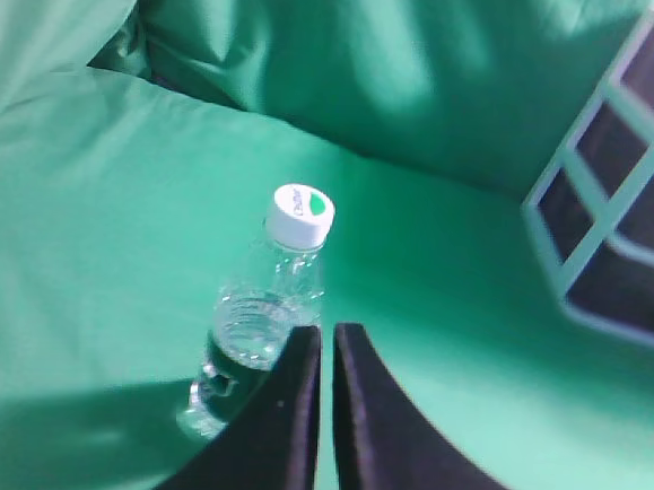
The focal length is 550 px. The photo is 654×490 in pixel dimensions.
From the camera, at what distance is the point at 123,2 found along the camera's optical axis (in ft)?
1.897

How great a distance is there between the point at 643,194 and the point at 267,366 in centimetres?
39.7

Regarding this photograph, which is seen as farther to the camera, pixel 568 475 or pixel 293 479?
pixel 568 475

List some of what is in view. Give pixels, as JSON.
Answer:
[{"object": "clear water bottle", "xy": [262, 320]}]

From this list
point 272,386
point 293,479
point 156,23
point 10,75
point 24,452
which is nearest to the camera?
point 293,479

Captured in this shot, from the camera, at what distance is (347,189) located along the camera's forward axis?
66.2cm

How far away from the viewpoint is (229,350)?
293 millimetres

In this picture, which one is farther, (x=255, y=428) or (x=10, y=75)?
(x=10, y=75)

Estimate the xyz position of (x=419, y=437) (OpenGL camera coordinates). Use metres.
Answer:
(0.013, -0.026, -0.078)

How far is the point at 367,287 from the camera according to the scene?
52.3cm

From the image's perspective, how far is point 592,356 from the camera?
0.560 m

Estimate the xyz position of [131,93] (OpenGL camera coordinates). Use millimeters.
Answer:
(-230, 179, -647)

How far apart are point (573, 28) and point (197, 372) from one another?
561mm

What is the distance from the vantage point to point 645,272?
55.1 cm

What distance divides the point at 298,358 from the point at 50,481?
0.266 meters

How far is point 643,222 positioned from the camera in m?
0.522

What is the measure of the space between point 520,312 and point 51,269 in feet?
1.442

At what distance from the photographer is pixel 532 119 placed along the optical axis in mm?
705
